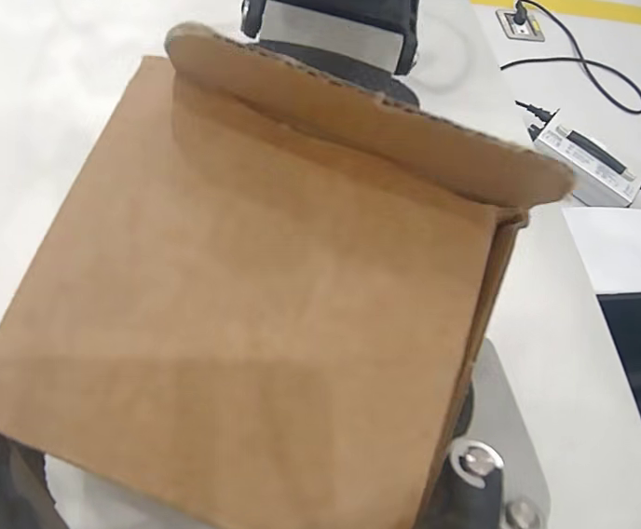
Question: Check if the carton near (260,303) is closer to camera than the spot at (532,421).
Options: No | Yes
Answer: Yes

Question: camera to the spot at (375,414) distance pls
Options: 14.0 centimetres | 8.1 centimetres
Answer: 8.1 centimetres

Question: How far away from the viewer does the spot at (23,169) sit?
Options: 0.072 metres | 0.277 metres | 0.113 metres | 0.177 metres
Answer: 0.177 metres

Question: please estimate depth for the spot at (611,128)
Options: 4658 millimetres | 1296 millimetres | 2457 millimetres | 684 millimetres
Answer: 1296 millimetres

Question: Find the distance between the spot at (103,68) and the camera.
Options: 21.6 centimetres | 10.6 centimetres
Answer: 21.6 centimetres

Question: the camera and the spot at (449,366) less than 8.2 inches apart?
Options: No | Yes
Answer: Yes

